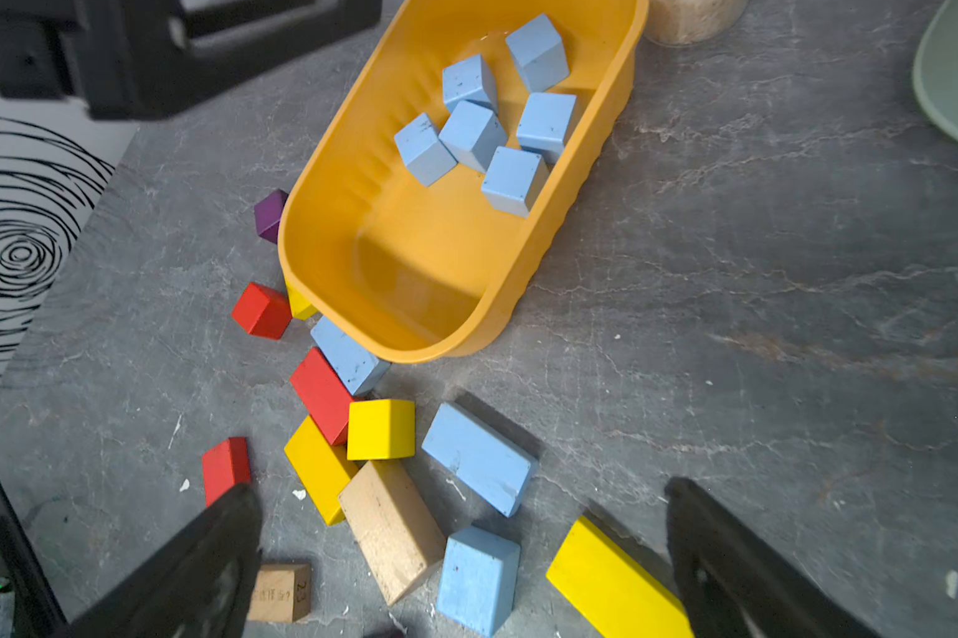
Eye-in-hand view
gripper-frame offset to the shorter block?
=> Right 0.7cm, then down 12.4cm, then forward 5.1cm
Current distance from fingertips to the brick?
=> 14.1cm
